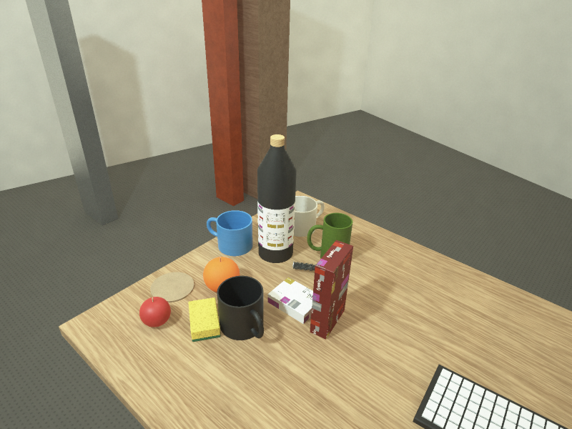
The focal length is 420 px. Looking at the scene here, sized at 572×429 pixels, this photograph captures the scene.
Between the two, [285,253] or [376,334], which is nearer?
[376,334]

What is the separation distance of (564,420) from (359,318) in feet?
1.254

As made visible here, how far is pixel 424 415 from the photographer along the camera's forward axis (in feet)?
2.252

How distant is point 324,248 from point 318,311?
0.765 ft

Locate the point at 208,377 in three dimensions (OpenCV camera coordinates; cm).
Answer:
(-14.0, 29.3, 75.5)

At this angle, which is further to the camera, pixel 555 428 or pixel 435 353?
pixel 435 353

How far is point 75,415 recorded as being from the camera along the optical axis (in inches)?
64.12

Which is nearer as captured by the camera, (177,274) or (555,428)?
(555,428)

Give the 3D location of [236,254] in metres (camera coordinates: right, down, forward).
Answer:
(-0.124, 0.099, 1.044)

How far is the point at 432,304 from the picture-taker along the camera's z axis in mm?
924

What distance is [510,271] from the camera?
95.41 inches

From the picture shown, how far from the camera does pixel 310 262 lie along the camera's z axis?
1036 millimetres

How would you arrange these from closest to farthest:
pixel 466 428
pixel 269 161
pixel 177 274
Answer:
pixel 466 428
pixel 269 161
pixel 177 274

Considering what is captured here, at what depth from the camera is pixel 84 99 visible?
2309mm

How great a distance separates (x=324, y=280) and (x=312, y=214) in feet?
1.184

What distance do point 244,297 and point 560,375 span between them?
618 mm

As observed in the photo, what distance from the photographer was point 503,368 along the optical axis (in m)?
0.787

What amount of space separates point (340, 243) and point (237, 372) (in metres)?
0.306

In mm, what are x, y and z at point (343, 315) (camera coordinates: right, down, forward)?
(122, 214, 889)

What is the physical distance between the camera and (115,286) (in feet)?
7.337

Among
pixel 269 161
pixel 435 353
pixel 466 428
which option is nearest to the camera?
pixel 466 428

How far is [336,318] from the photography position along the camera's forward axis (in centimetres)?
85.7

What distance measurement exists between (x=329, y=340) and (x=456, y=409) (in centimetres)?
24.9
